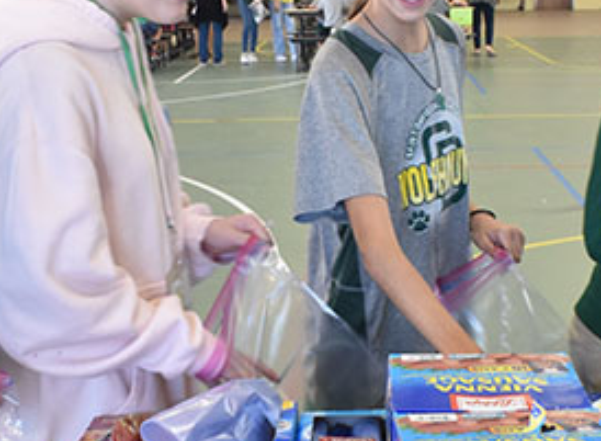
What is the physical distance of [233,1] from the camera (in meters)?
26.6

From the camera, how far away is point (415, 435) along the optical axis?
1.17m

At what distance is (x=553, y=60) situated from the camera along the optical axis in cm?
1521

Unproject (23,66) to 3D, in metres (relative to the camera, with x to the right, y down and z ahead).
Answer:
(-0.39, -0.22, 1.57)

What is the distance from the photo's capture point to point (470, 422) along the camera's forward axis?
3.97 ft

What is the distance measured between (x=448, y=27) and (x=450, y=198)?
1.12ft

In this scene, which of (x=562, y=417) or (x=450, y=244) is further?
(x=450, y=244)

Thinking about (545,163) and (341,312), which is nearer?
(341,312)

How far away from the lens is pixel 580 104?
11061mm

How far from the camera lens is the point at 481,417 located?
4.01 feet

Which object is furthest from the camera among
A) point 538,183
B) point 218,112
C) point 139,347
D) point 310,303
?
point 218,112

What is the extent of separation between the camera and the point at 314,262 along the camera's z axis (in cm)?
217

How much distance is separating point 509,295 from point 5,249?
38.6 inches

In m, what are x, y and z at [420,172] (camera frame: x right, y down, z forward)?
(0.21, -0.09, 2.04)

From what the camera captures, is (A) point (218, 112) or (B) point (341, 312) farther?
(A) point (218, 112)

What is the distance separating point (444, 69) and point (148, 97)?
0.58 meters

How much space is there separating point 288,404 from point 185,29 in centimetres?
1649

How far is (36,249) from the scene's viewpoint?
151cm

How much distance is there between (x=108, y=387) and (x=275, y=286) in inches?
14.7

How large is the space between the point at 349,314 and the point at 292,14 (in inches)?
477

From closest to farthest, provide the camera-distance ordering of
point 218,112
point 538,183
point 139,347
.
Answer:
point 139,347, point 538,183, point 218,112

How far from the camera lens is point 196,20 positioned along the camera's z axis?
15.7 metres

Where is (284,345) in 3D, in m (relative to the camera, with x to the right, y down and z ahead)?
(-0.03, 0.22, 1.96)
